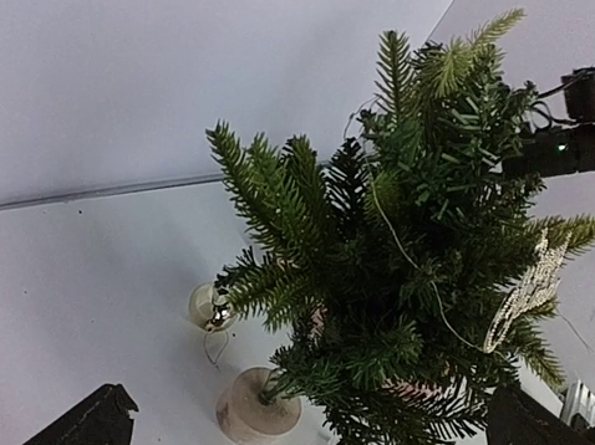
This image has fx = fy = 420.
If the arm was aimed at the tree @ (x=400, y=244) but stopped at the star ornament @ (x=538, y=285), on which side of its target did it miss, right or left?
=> right
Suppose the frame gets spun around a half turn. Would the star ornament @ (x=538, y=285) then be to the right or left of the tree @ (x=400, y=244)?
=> left
